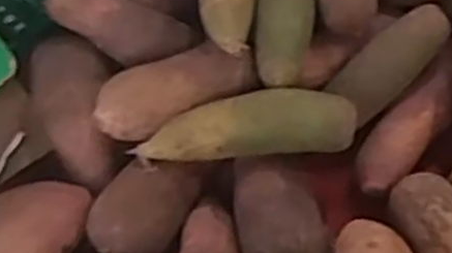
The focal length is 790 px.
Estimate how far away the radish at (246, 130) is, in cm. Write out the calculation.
Endpoints: (136, 147), (356, 131)
Real span ≈ 19.7 cm
Apparent span = √((356 - 136)² + (147 - 131)²) = 221 px
Distance from the camera = focal length × real span / apparent span = 790 × 19.7 / 221 = 70.4 cm
